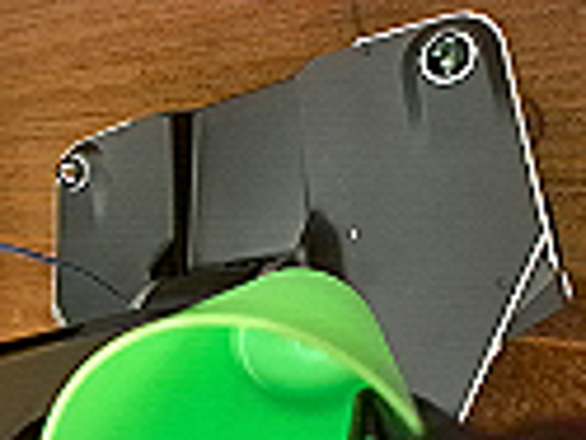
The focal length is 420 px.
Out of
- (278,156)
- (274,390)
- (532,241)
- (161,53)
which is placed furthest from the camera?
(161,53)

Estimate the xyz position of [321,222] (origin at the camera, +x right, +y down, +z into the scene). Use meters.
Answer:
(0.031, 0.003, 0.458)

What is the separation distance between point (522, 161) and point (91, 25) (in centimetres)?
85.4

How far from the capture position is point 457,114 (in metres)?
0.41

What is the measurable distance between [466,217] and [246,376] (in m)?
0.29

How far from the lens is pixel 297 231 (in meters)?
0.51

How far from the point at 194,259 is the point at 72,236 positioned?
0.692ft

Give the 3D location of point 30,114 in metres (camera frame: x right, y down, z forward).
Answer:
(-0.559, -0.226, 0.948)

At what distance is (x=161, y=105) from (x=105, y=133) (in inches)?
3.84

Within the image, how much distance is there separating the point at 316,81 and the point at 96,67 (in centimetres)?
52.9

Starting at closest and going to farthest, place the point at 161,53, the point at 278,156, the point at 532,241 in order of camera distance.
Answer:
the point at 532,241, the point at 278,156, the point at 161,53

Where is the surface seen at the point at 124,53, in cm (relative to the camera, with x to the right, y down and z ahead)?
(-30.0, -29.8, 78.0)

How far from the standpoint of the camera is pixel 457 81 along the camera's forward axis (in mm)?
408

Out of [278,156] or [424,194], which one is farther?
[278,156]

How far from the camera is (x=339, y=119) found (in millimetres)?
462

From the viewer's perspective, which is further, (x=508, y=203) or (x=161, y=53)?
(x=161, y=53)

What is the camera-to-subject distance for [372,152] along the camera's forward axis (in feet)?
1.45

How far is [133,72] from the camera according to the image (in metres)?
0.75

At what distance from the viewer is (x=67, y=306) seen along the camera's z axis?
656mm

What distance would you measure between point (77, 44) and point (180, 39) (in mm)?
284

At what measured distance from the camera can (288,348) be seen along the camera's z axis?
165 millimetres

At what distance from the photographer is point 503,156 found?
0.39m

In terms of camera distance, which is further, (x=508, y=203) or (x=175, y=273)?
(x=175, y=273)
